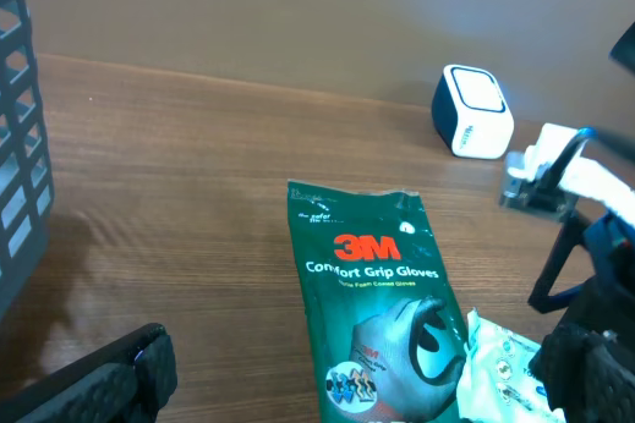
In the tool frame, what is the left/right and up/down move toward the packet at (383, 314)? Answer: 14 millimeters right, 125 millimeters down
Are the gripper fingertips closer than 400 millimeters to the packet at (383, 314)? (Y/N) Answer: Y
